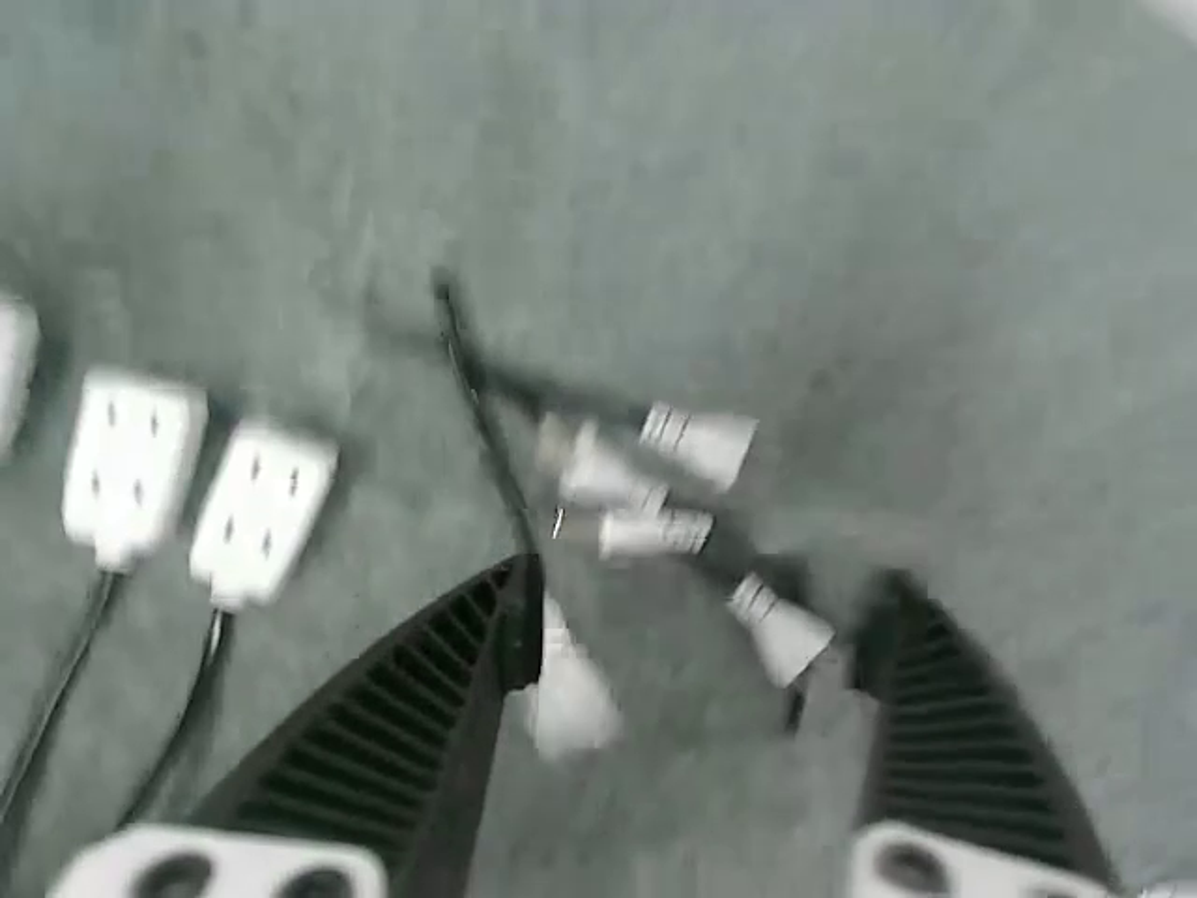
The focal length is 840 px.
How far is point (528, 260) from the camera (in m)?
0.30
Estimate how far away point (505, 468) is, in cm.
29.7
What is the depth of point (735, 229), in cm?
32.4
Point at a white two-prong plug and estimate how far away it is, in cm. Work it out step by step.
Location: (571, 715)
Endpoints: (518, 699), (591, 662)
Size in pixels = sqrt((591 - 518)^2 + (699 - 662)^2) = 82 px
Actual size ≈ 2.9 cm
Depth = focal length * actual size / size in pixels = 840 * 2.9 / 82 = 29.7 cm
